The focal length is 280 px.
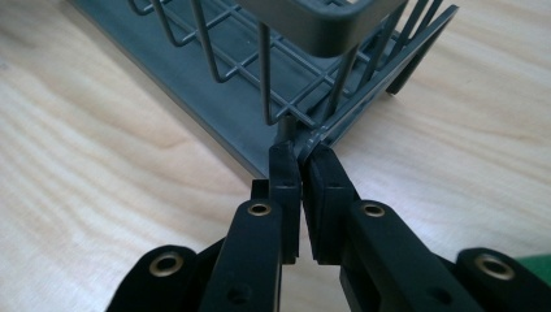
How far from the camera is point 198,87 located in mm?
163

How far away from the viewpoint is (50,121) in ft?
0.53

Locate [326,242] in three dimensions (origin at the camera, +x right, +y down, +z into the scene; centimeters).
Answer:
(1.4, 2.4, 7.9)

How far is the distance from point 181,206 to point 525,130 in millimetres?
190

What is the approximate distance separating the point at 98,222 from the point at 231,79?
0.10 m

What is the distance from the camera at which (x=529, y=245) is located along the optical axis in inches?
5.16

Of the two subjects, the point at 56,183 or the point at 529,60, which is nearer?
the point at 56,183

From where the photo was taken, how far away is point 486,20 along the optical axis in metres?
0.19

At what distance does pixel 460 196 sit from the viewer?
0.14 m

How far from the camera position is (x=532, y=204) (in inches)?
5.46

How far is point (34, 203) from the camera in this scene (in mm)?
142

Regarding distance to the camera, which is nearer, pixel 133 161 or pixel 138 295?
pixel 138 295

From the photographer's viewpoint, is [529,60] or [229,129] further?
[529,60]

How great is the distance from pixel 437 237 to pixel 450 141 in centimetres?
5.4

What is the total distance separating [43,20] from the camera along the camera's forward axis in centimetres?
19.6

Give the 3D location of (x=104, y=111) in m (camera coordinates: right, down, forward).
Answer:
(-0.099, -0.026, 0.164)

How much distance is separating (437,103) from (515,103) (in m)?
0.04
